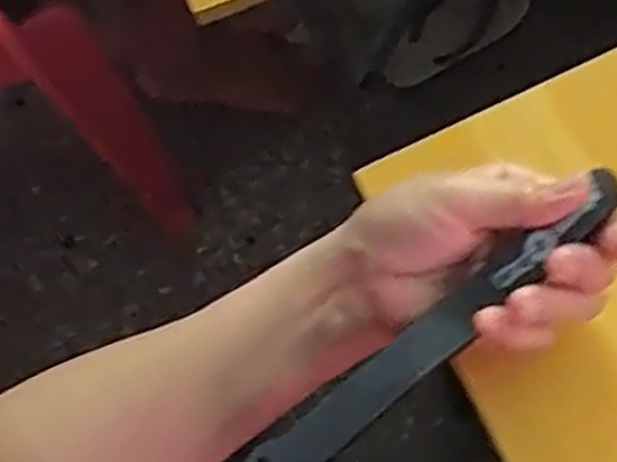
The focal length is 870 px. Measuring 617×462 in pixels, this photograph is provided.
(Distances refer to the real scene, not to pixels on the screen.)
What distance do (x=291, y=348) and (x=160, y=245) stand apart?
2.330 ft

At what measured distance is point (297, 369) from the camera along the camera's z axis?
15.87 inches

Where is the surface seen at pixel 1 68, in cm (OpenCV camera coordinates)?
(-25.6, -14.0, 78.8)

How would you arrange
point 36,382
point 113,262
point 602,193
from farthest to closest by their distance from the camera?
point 113,262
point 36,382
point 602,193

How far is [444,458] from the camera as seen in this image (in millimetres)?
510

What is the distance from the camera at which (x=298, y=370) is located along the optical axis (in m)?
0.403

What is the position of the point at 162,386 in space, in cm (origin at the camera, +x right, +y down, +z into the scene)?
(-6.3, 6.9, 41.3)

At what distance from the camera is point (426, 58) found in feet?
3.581

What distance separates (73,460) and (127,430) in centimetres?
2.6

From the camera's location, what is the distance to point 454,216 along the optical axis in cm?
36.0

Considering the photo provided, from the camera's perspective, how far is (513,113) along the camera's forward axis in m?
0.447

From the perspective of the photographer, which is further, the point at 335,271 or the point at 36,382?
the point at 36,382

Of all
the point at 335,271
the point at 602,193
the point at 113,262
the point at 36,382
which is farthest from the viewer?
the point at 113,262

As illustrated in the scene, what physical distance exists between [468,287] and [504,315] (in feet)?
0.076

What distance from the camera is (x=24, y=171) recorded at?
1098 millimetres

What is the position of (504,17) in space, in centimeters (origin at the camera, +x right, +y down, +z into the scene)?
(25.6, -28.0, 110.1)

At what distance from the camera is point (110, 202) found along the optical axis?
1.094m

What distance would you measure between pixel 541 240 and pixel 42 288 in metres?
0.837

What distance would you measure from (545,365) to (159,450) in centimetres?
20.4

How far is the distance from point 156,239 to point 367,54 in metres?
0.336

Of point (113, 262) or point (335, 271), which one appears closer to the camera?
point (335, 271)

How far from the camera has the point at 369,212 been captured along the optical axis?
0.383 metres
